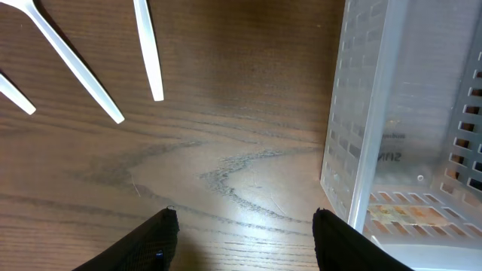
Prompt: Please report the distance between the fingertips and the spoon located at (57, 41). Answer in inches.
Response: 7.9 in

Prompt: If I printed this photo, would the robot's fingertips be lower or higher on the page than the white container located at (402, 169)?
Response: lower

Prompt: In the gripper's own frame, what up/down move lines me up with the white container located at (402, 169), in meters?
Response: 0.050 m down

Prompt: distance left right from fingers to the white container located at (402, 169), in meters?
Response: 0.143 m right

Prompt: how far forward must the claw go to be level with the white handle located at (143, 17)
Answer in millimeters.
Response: 134 mm

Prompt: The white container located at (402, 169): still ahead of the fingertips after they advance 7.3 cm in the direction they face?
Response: yes

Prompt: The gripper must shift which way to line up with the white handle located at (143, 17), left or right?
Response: left

